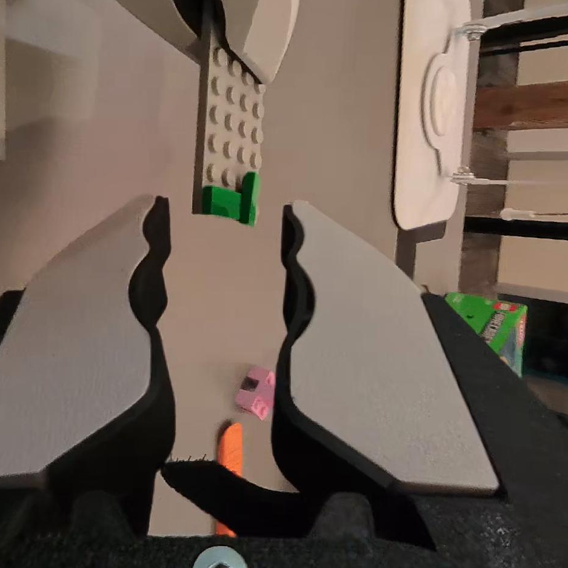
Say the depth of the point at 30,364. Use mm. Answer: The camera is 74 millimetres from the point at 30,364.
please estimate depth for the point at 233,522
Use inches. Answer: I'd estimate 9.5 inches.
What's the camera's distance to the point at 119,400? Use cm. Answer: Close to 7.1 centimetres.
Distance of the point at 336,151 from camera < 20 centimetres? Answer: No
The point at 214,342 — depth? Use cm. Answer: 25.9 centimetres.
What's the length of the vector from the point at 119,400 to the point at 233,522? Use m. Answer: My estimate is 0.194 metres.
